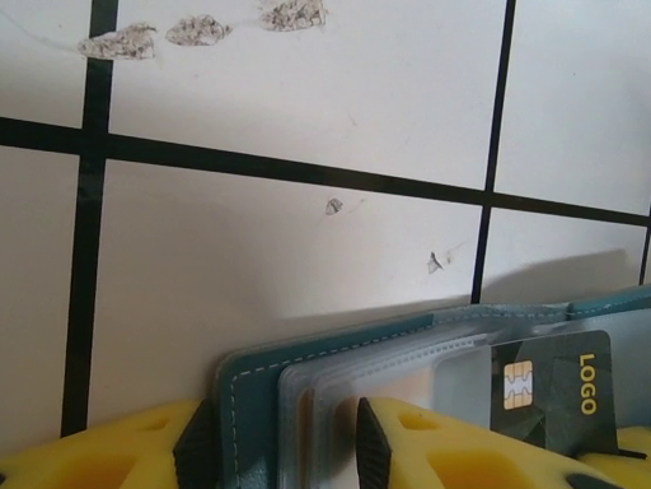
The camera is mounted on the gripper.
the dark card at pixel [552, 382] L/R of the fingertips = Right
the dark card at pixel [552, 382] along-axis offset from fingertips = 26 mm
